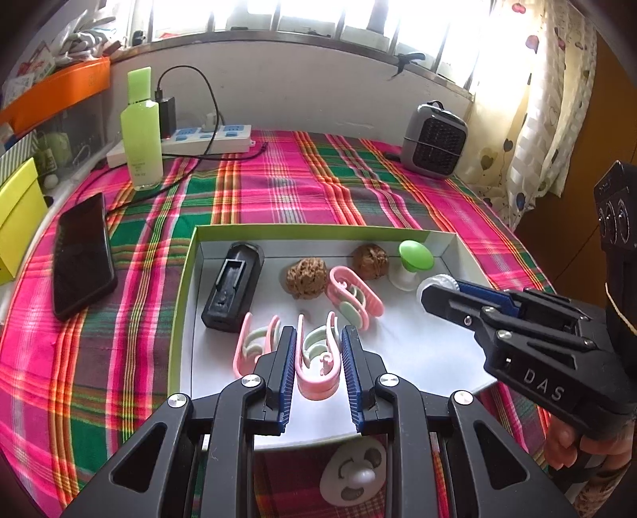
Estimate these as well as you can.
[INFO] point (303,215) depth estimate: 0.247 m
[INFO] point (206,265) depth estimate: 0.182 m
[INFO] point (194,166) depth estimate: 0.279 m
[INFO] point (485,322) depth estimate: 0.100 m
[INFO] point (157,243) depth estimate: 0.189 m
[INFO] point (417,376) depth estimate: 0.153 m
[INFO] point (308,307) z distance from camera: 0.176 m
